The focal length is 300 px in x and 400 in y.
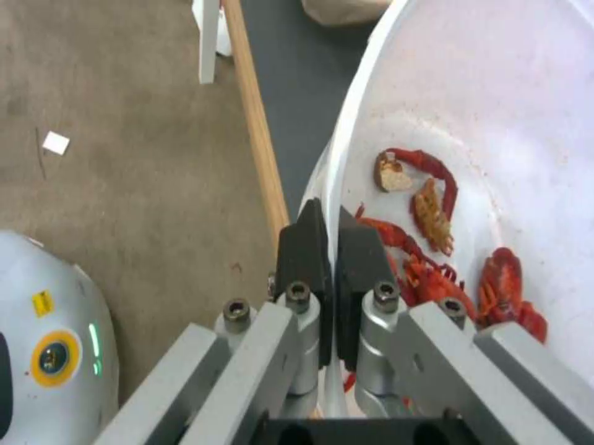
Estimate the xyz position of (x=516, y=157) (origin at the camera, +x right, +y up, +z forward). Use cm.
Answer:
(16.4, 3.7, 22.2)

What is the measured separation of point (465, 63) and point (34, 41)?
1.426m

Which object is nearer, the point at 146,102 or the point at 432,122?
the point at 432,122

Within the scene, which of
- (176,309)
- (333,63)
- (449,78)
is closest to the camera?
(449,78)

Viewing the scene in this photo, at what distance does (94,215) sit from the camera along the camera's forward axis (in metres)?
0.984

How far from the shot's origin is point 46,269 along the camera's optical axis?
2.297 ft

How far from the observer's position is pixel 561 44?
0.611ft

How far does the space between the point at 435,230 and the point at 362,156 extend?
67mm

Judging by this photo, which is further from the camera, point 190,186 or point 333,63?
point 190,186

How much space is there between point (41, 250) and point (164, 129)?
50.2cm

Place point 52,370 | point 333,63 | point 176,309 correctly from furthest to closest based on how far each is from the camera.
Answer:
point 176,309
point 52,370
point 333,63

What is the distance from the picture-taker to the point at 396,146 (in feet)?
0.691

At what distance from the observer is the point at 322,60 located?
0.343 metres

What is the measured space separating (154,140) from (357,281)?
1.150 metres

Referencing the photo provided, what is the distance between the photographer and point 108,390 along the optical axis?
0.737 meters

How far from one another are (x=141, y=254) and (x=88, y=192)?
0.788ft

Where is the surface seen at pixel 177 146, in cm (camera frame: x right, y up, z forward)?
(-43.7, 21.0, 109.9)

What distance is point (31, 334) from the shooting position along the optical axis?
625mm

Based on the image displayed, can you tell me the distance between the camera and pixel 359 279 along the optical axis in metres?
0.097

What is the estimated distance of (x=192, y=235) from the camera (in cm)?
103.7

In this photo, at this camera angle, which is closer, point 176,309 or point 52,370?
point 52,370

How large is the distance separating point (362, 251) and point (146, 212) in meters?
1.064

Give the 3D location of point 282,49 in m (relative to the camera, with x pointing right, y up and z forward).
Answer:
(-0.016, 0.144, 0.333)
